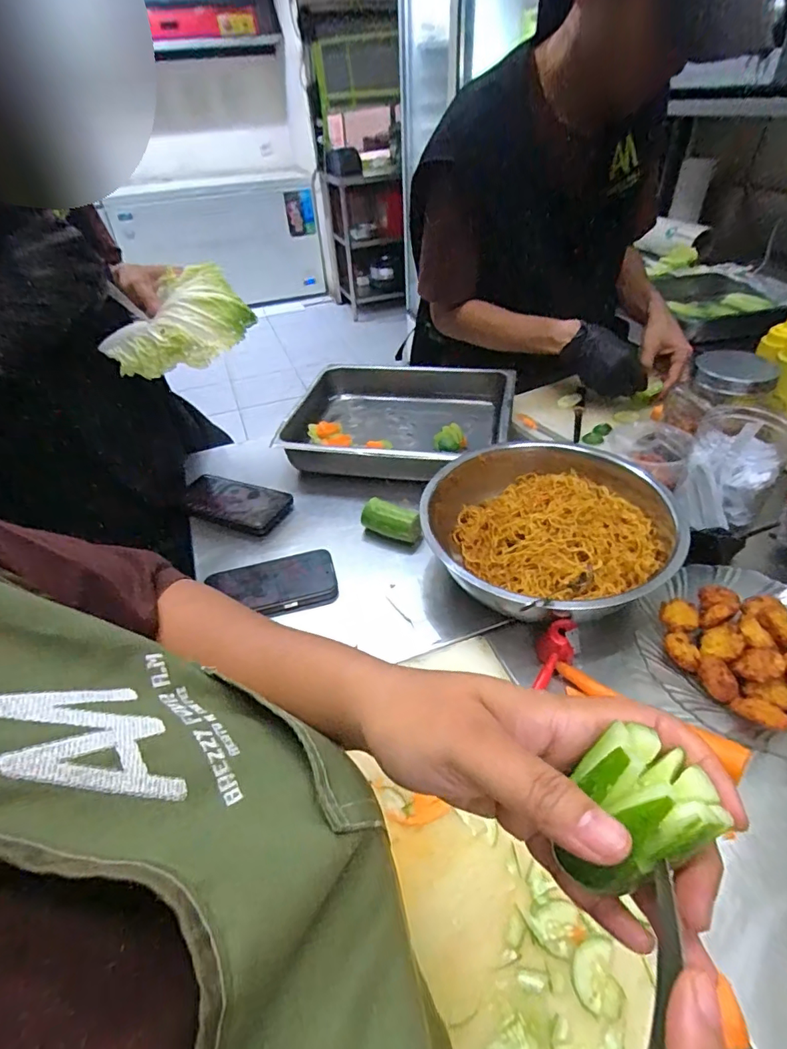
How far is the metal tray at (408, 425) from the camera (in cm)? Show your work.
Opposite edges: (279, 428), (508, 437)
Real size ~ 36.1 cm
Apparent size = sqrt((508 - 279)**2 + (437 - 428)**2) = 229 px
Focal length ~ 510 px
Distance = focal length * real size / apparent size = 510 * 36.1 / 229 = 80.4 cm
